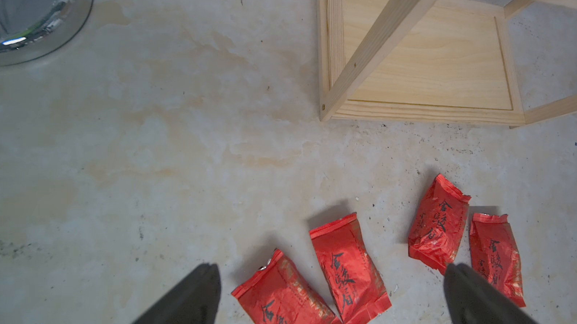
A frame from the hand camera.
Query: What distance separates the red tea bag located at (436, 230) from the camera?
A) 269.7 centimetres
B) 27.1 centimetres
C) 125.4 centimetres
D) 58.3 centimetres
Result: B) 27.1 centimetres
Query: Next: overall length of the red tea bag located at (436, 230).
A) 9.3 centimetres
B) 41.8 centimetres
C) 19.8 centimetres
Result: A) 9.3 centimetres
